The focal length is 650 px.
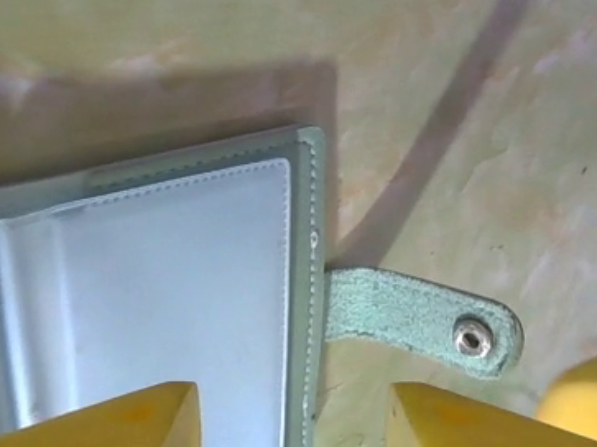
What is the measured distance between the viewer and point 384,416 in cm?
21.9

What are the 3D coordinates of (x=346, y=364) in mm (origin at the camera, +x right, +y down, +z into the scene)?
(14, 41, 194)

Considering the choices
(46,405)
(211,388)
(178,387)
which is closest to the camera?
(178,387)

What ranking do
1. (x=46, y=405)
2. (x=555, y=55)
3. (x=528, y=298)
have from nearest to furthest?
(x=46, y=405), (x=555, y=55), (x=528, y=298)

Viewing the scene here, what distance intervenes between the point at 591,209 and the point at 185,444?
9.84 inches

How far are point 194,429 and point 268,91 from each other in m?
0.07

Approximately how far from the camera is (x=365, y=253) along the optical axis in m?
0.18

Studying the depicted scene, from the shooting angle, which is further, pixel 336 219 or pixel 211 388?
pixel 336 219

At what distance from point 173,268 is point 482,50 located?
0.390 feet

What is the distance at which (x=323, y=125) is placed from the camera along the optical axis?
15.6 centimetres

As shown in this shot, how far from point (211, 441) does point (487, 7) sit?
14.1 cm

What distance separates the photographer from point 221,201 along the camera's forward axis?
131 mm

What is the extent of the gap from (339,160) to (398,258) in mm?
46

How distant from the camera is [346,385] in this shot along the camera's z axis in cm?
19.7

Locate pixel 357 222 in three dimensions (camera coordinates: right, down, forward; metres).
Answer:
(0.016, 0.000, 0.177)

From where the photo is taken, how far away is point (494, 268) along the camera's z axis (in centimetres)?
24.1

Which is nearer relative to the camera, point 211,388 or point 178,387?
point 178,387

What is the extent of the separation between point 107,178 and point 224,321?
0.04 meters

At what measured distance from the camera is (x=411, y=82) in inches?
6.85

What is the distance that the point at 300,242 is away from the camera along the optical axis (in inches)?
5.97

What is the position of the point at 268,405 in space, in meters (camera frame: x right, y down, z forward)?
(-0.007, 0.044, 0.161)

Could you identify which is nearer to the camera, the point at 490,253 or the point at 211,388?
the point at 211,388

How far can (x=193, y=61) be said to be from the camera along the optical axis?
0.12 meters
